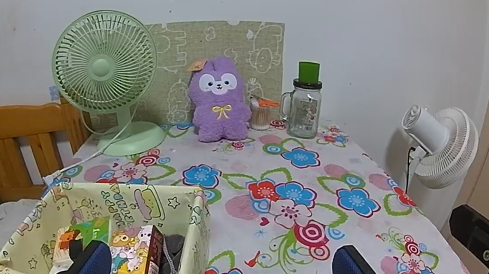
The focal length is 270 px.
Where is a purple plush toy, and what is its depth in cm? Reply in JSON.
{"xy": [218, 101], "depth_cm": 61.2}
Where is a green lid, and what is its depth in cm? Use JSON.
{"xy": [308, 73], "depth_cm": 57.9}
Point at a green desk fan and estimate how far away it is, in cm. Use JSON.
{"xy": [107, 72], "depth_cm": 45.1}
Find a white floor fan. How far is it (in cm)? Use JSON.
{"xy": [439, 146], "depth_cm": 63.1}
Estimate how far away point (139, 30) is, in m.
0.45
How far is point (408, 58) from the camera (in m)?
0.69
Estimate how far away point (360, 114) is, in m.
0.78
